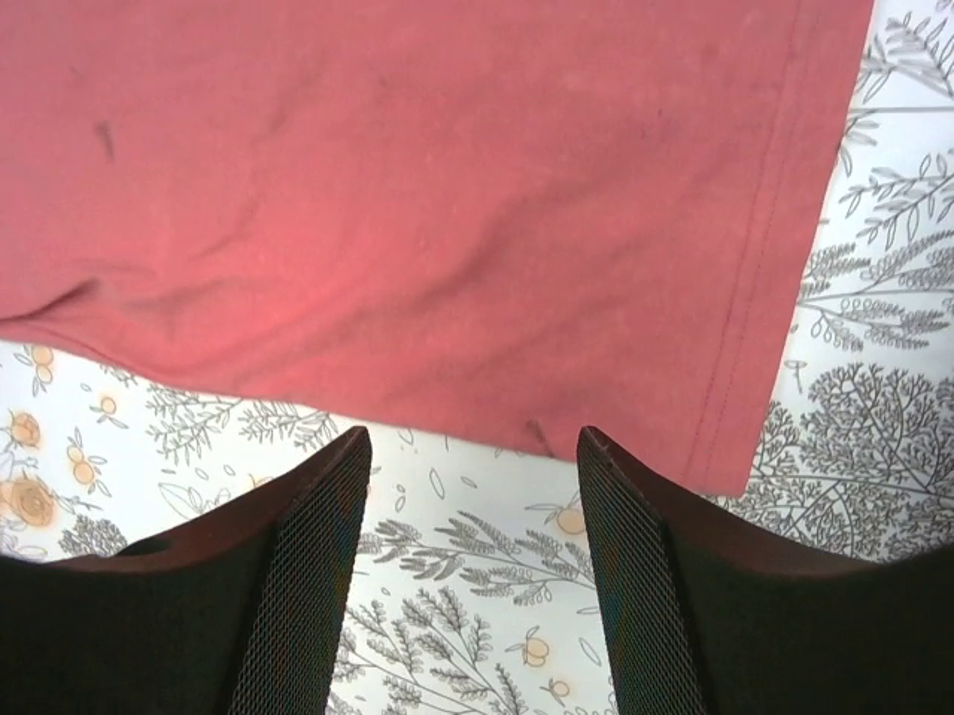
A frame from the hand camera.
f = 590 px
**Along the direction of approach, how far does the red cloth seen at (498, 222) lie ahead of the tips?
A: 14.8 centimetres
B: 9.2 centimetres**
B

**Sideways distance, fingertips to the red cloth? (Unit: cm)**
Right 0.8 centimetres.

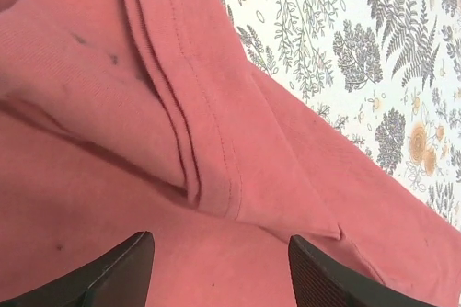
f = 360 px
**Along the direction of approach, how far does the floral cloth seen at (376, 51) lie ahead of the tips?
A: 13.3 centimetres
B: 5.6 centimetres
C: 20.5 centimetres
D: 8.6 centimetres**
C

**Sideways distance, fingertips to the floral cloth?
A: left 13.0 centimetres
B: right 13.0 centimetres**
B

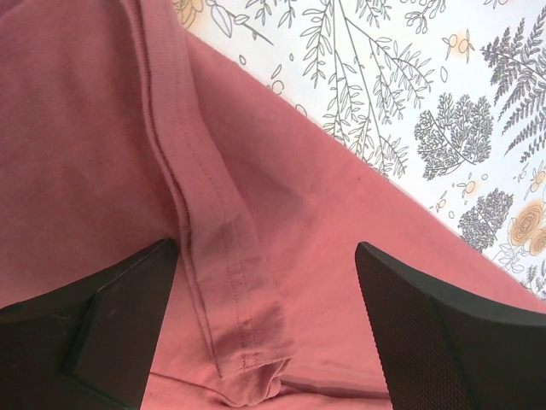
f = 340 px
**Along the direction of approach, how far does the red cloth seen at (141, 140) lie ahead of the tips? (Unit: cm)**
2.2 centimetres.

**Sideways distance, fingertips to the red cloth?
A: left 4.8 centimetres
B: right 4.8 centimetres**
A

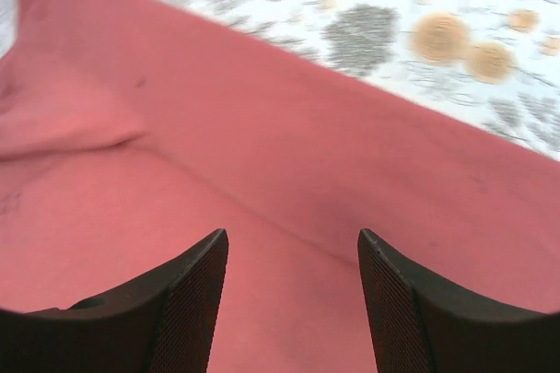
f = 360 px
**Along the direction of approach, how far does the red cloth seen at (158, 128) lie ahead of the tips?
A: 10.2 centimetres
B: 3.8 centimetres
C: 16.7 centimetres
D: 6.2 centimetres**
C

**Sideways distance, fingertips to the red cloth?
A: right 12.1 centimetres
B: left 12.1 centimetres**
B

